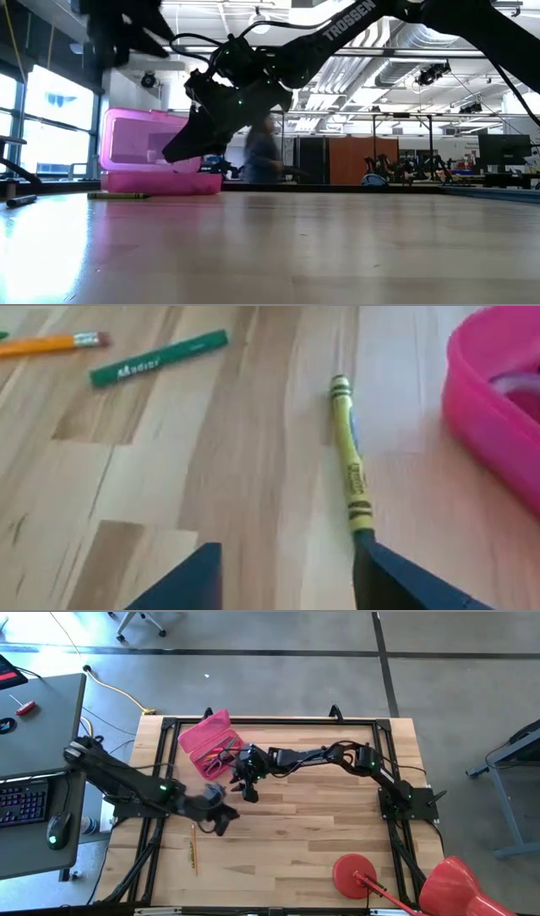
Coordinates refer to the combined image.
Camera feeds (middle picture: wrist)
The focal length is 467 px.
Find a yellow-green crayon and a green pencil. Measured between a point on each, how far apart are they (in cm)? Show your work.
Yellow-green crayon: pixel (350, 473), depth ≈ 19.1 cm
Green pencil: pixel (159, 359), depth ≈ 24.4 cm
Offset in the image plane ≈ 10.6 cm
Depth offset = 24.4 - 19.1 = 5.3 cm
Total distance = √(offset in the image plane² + depth offset²) = √(10.6² + 5.3²) = 11.9 cm
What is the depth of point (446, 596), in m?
0.074
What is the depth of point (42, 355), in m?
0.266
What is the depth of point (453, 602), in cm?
7.1
